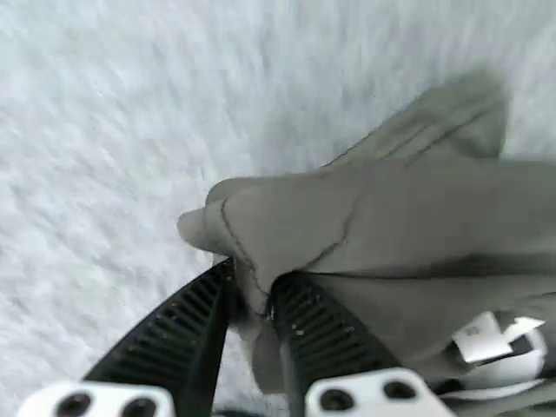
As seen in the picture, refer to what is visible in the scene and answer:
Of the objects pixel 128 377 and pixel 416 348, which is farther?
pixel 416 348

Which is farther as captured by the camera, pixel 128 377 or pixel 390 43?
pixel 390 43

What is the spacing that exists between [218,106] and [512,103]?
11.5 cm

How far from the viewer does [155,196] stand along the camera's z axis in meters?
0.16

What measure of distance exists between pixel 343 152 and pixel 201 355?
99 mm

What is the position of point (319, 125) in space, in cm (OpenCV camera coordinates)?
(2.1, -3.1, 15.5)

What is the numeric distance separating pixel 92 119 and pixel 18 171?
0.04 metres

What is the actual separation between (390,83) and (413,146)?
0.083 feet

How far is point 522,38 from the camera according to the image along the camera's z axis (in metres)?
0.15

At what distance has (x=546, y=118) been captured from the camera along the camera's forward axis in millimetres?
157

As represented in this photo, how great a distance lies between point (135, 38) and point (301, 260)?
0.10 metres

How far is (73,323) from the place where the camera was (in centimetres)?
17.3

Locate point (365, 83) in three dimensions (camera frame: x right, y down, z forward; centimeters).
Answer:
(3.8, -4.6, 15.2)

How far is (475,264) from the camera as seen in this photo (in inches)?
6.08

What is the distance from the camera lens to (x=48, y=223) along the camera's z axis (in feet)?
0.53

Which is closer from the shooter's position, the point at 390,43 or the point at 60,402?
the point at 60,402

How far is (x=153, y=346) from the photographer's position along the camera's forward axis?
0.291 ft

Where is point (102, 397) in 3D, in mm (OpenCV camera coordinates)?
(-29, 34, 71)

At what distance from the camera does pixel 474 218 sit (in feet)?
0.50

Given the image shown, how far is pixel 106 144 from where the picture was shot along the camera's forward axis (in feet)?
0.51

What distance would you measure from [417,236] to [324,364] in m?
0.08
